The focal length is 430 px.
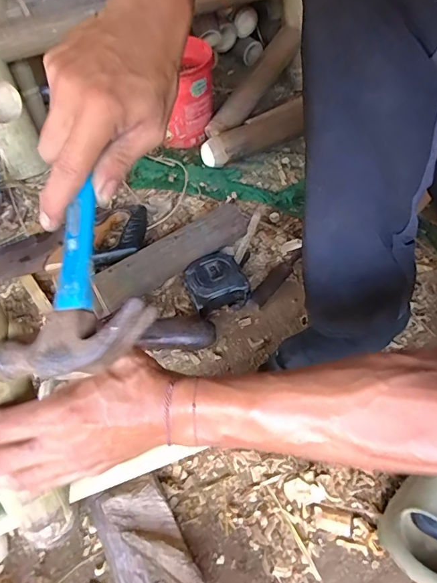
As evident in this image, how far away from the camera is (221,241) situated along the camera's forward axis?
0.64 metres

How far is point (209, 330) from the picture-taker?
55.8 cm

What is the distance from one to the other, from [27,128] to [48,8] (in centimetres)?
20.6

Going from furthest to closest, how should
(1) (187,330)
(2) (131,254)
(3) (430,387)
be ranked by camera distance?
1. (2) (131,254)
2. (1) (187,330)
3. (3) (430,387)

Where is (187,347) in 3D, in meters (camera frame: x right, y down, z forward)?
(-0.041, 0.074, 0.572)

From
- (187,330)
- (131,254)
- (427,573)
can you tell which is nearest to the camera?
(427,573)

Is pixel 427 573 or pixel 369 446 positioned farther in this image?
pixel 427 573

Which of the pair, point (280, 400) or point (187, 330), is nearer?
point (280, 400)

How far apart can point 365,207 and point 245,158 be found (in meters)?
0.47

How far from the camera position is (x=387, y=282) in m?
0.44

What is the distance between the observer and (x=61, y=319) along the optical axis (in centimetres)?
24.5

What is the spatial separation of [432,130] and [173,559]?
0.43 m

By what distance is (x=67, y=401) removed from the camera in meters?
0.28

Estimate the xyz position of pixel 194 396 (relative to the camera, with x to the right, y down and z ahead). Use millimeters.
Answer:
(-16, 72, 293)

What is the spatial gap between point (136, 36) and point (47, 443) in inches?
10.42

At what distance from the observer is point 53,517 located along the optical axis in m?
0.39

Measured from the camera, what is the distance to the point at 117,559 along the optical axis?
395 millimetres

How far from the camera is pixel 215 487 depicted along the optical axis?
18.83 inches

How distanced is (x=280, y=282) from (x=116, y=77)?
1.401ft

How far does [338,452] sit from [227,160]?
1.976 feet

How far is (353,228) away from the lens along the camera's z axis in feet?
1.27

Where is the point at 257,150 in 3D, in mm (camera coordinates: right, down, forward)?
(75, -266, 805)
